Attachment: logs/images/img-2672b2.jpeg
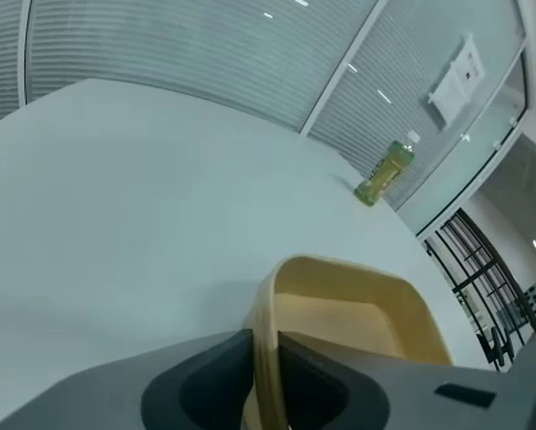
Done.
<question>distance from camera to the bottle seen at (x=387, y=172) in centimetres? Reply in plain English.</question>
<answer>Approximately 43.7cm.</answer>
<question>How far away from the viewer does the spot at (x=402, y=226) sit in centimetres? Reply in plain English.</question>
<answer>The camera is 53.2cm from the spot at (x=402, y=226).</answer>
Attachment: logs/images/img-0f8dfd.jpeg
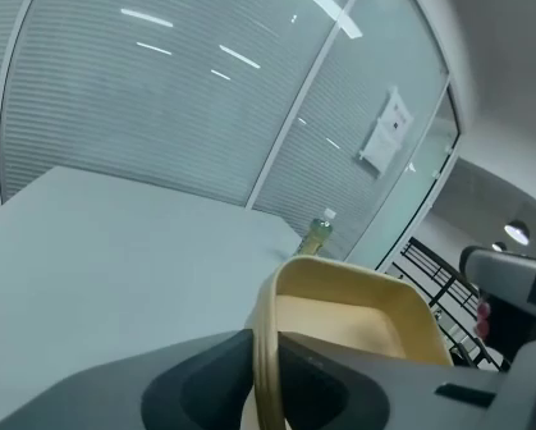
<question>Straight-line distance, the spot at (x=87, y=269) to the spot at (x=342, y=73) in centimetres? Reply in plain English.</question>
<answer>About 114.7cm, straight-line.</answer>
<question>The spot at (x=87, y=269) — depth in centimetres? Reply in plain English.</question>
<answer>I'd estimate 24.6cm.</answer>
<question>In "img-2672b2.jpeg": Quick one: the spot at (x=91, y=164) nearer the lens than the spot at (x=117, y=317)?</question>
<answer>no</answer>
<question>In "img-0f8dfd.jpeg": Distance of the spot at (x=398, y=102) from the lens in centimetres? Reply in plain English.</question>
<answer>Somewhere near 101.9cm.</answer>
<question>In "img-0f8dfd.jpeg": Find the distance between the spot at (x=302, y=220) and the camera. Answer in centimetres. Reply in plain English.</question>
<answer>113.4cm, roughly.</answer>
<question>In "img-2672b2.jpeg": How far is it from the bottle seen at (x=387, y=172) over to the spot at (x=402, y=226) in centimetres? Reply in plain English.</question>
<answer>approx 20.4cm</answer>
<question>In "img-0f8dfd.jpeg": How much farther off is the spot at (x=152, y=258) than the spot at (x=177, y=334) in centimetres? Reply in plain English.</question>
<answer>It's 11.5cm deeper.</answer>
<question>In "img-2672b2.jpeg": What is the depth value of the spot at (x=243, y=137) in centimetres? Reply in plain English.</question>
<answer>Its depth is about 44.3cm.</answer>
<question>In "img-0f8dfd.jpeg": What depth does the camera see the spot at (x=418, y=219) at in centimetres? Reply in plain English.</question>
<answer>194.7cm from the camera.</answer>
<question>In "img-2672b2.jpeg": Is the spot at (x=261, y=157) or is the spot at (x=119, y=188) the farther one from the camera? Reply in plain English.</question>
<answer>The spot at (x=261, y=157) sits farther back.</answer>
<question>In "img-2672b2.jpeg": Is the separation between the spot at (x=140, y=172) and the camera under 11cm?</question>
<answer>no</answer>
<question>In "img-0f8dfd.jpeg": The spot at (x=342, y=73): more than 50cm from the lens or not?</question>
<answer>yes</answer>
